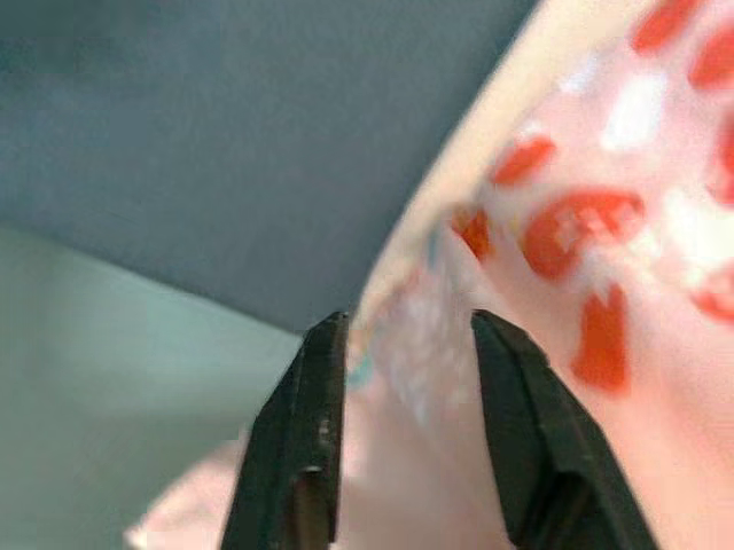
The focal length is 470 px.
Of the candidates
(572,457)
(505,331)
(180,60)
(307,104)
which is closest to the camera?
(572,457)

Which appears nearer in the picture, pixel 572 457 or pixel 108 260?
pixel 572 457

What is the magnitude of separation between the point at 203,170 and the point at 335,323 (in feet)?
0.747

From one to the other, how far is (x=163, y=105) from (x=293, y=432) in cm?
24.5

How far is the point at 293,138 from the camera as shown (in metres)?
0.323

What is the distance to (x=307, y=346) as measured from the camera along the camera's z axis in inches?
3.74

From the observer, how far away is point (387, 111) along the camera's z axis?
36.0cm

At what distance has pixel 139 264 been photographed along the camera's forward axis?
0.298 meters

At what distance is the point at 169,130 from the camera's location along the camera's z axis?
0.270 m

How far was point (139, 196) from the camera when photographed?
278mm

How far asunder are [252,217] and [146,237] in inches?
2.85

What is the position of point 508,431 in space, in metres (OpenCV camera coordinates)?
(0.026, 0.029, 0.084)

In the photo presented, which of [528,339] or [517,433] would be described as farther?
[528,339]

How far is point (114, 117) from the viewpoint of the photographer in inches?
9.83

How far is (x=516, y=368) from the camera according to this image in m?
0.087

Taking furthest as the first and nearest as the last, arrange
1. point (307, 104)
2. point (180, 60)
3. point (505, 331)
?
point (307, 104)
point (180, 60)
point (505, 331)

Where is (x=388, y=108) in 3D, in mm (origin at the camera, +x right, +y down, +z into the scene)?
(17, -124, 359)

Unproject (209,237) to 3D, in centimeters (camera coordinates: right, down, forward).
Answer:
(-10.8, -2.2, 31.9)

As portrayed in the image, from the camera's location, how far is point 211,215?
0.313 metres

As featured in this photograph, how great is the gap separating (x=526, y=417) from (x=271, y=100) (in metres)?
0.275

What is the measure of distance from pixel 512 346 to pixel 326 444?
0.138 feet

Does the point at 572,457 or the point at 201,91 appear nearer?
the point at 572,457

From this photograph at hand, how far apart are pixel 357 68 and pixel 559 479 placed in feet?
1.031
